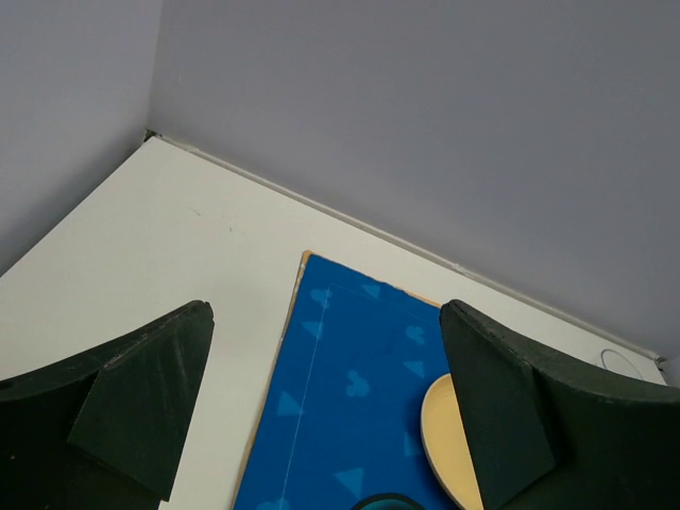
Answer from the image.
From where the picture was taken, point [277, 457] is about 16.3 inches away.
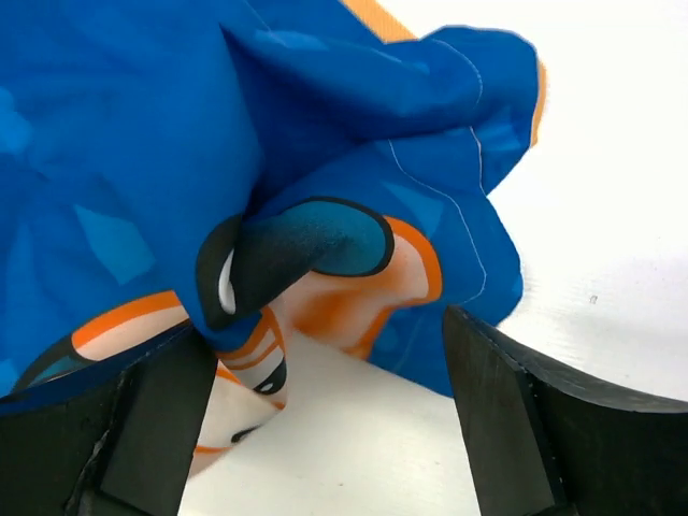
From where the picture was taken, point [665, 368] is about 9.5 inches away.
